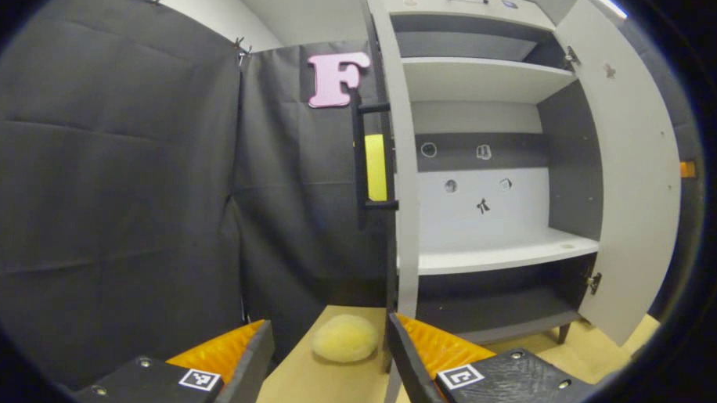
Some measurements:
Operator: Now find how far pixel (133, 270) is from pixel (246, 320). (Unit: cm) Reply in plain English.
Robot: It's about 61.1 cm.
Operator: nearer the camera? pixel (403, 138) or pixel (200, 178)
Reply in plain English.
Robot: Pixel (403, 138), it seems.
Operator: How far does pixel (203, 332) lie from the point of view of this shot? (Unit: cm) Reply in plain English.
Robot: I'd estimate 65.4 cm.
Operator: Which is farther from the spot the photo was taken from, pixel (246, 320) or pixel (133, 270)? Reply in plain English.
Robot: Pixel (246, 320) is further.
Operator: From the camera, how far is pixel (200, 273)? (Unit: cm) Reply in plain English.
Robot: 71.6 cm from the camera.
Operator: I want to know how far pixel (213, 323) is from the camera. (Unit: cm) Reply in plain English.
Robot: Roughly 70.8 cm from the viewpoint.
